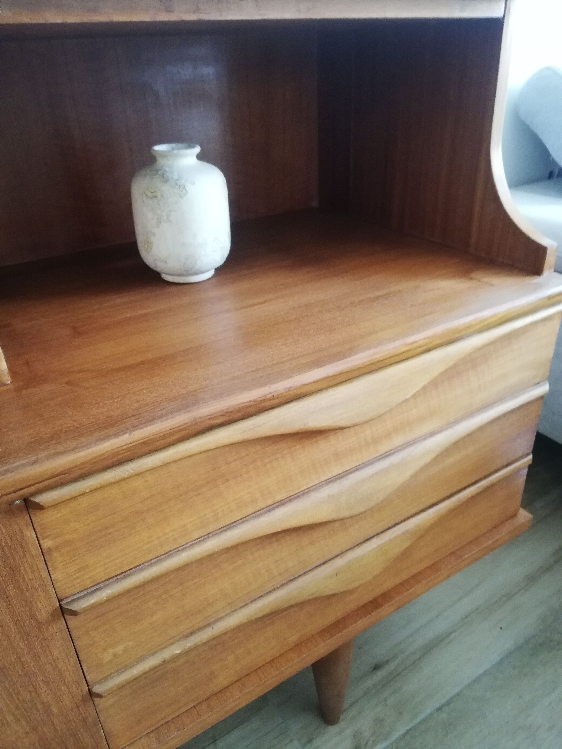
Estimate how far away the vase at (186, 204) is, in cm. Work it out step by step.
Opposite edges: (180, 142), (180, 282)
Actual span ~ 14.3 cm
Span in pixels = 282 - 142 = 140 px
Focal length ~ 560 px
Distance = focal length * actual span / span in pixels = 560 * 14.3 / 140 = 57.2 cm
